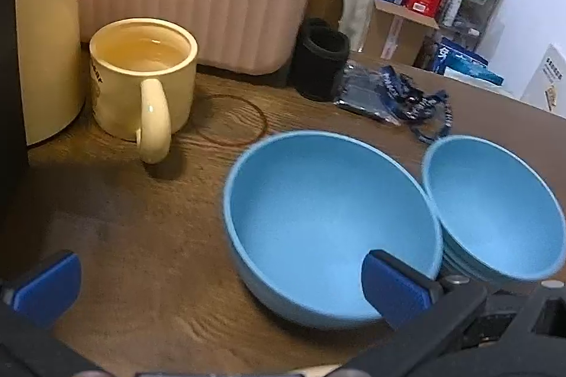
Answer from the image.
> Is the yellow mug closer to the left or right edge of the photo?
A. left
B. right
A
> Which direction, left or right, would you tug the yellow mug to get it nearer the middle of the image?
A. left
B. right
B
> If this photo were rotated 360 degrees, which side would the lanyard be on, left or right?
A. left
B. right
B
